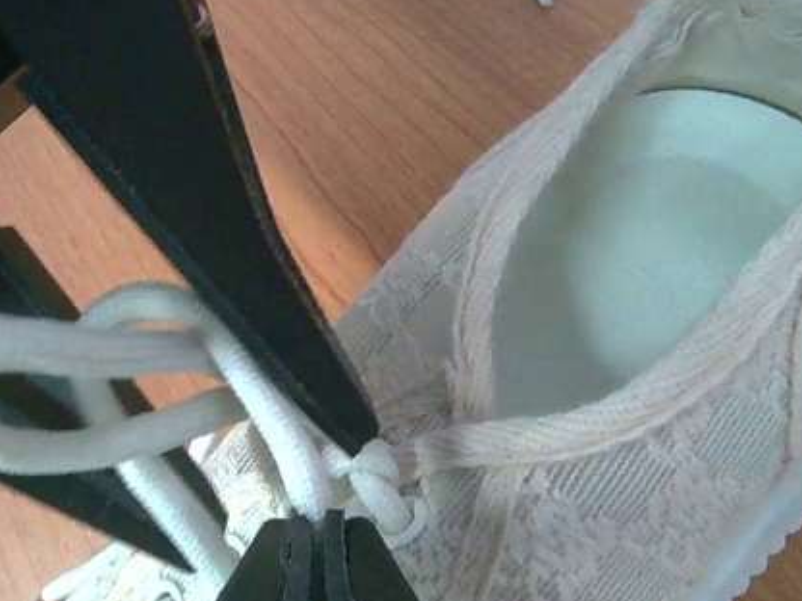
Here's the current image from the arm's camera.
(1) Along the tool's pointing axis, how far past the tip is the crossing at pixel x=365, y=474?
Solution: 0.013 m.
